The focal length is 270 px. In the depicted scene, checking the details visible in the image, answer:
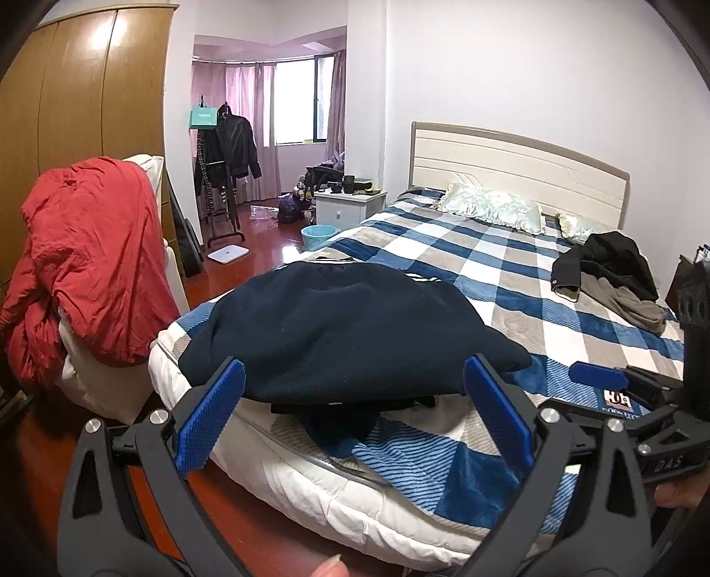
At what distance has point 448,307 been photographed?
0.469 meters

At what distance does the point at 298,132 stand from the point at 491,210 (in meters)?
3.367

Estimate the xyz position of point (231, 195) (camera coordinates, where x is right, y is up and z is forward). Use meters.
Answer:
(-1.198, 0.899, 2.380)

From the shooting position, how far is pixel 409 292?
0.441 metres

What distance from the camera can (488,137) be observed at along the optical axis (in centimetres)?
157.7

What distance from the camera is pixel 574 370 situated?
0.171 meters

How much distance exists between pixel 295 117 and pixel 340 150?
3.455 feet

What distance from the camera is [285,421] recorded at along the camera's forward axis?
1.223 feet

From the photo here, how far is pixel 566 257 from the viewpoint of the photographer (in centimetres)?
95.3

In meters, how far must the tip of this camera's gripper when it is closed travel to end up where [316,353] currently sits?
0.208

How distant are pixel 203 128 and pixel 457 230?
2.106 m

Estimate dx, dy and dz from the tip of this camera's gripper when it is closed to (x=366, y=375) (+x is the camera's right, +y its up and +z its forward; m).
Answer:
(0.015, -0.067, 0.176)

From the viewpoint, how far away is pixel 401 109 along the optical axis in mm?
1856

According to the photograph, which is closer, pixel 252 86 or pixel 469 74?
pixel 469 74

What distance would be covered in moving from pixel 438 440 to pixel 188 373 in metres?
0.351

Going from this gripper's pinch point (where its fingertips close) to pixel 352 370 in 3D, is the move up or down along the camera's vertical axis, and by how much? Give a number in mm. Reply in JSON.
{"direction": "down", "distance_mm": 61}

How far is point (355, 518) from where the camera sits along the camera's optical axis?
0.934ft

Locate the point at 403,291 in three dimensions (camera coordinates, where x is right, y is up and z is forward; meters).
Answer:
(0.081, -0.007, 0.443)

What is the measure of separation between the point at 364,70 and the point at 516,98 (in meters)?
1.251

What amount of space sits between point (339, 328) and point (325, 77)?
13.933 ft

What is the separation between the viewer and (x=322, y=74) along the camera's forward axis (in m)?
3.150

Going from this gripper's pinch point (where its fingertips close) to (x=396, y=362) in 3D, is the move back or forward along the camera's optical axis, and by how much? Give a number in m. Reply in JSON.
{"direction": "forward", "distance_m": 0.189}

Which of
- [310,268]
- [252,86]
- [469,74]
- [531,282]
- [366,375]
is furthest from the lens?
[252,86]

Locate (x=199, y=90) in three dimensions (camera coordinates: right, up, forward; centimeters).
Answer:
(-213.7, 273.3, 258.3)

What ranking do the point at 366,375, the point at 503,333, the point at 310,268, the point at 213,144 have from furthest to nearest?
the point at 213,144
the point at 503,333
the point at 310,268
the point at 366,375

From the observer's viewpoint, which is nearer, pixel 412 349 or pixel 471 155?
pixel 412 349
